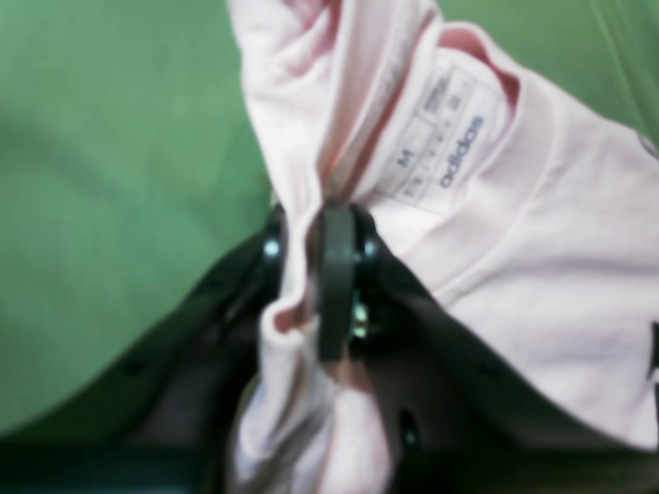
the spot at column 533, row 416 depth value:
5.6cm
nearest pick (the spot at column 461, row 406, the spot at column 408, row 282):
the spot at column 461, row 406
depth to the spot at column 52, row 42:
13.2cm
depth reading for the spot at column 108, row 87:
13.8cm
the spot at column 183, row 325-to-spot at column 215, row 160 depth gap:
8.0cm
